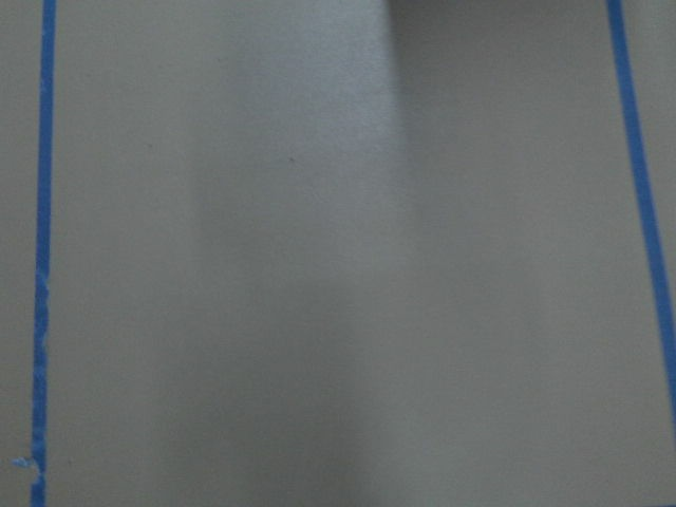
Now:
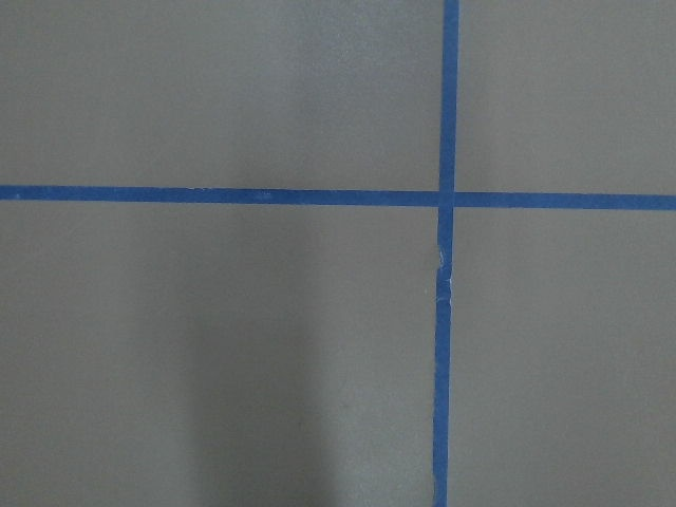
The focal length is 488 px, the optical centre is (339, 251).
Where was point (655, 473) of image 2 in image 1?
out of view
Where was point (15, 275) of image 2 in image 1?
out of view
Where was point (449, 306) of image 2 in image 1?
out of view
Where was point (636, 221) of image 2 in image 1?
out of view
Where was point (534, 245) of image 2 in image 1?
out of view
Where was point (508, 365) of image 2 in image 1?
out of view
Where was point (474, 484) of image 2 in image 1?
out of view
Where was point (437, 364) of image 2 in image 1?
out of view
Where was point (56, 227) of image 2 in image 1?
out of view
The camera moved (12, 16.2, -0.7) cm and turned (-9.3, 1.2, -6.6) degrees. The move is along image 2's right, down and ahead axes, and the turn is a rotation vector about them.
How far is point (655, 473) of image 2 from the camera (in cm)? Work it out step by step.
Match in image 1: out of view, so can't triangulate
Estimated depth ≈ 32.8 cm
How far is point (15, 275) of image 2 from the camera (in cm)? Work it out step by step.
Match in image 1: out of view, so can't triangulate
Estimated depth ≈ 33.3 cm
